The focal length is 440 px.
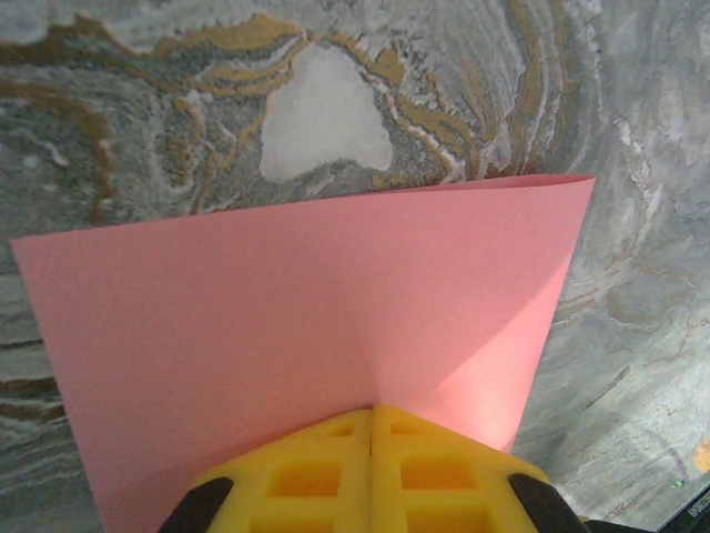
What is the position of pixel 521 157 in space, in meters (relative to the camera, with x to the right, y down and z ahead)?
(0.032, -0.022, 0.085)

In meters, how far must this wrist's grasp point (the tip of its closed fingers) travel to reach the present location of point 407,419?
0.014

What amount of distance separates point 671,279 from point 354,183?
0.445ft

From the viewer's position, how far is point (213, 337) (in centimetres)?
6.4

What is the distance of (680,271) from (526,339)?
0.083 meters

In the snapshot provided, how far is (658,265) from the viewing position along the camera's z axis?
0.139 metres

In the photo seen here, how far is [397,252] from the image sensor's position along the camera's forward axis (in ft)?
0.247

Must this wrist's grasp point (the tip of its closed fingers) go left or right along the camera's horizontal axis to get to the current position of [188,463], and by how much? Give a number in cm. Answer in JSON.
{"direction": "left", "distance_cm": 3.0}

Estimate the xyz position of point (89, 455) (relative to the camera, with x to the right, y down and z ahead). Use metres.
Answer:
(-0.039, 0.027, 0.062)

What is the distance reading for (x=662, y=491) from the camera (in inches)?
10.88

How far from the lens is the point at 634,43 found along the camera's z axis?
90mm

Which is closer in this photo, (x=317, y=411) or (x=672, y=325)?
(x=317, y=411)

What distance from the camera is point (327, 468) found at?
71 millimetres

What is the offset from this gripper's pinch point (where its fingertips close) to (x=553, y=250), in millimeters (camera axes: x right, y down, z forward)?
(42, -39, 5)

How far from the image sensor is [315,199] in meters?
0.065

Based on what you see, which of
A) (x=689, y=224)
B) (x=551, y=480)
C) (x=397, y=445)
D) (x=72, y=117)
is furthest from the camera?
(x=551, y=480)

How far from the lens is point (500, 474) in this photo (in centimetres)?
6.3

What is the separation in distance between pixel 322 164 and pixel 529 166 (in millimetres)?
47

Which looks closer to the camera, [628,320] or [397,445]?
[397,445]

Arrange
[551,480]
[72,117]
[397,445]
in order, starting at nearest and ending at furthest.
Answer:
[72,117] → [397,445] → [551,480]

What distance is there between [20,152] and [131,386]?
33 millimetres

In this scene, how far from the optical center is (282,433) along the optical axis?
0.259 feet

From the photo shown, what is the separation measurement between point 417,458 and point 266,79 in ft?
0.199

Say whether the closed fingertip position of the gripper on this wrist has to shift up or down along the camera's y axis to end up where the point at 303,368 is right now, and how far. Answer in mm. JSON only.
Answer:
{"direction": "up", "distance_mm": 18}

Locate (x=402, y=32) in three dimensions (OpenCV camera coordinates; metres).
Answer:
(0.006, -0.034, 0.062)

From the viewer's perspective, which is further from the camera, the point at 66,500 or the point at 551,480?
the point at 551,480

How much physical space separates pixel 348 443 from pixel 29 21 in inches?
2.73
